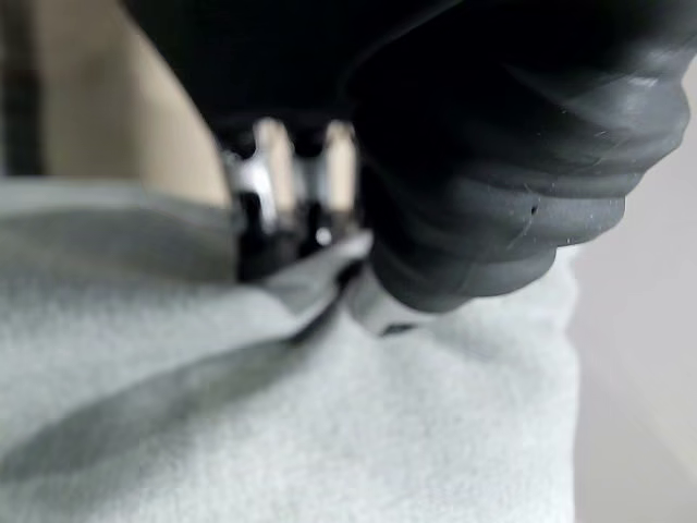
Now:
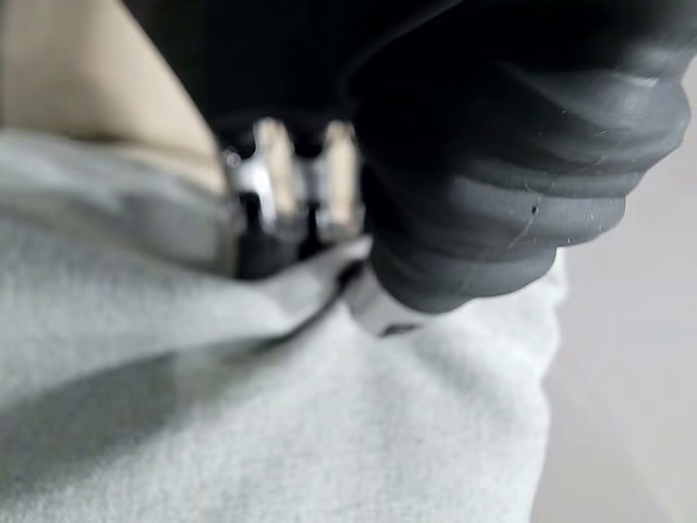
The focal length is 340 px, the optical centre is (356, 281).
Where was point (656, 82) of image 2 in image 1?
on the gripper
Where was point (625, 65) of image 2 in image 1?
on the gripper
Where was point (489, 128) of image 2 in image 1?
on the gripper
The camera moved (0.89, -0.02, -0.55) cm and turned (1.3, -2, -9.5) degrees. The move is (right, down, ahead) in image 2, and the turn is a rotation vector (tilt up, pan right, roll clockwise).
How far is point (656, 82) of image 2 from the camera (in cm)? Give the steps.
Same point in image 1: it moves with the camera, so can't triangulate
Estimated depth: about 4.7 cm
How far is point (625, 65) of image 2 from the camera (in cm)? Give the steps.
Same point in image 1: it moves with the camera, so can't triangulate
Estimated depth: about 4.4 cm
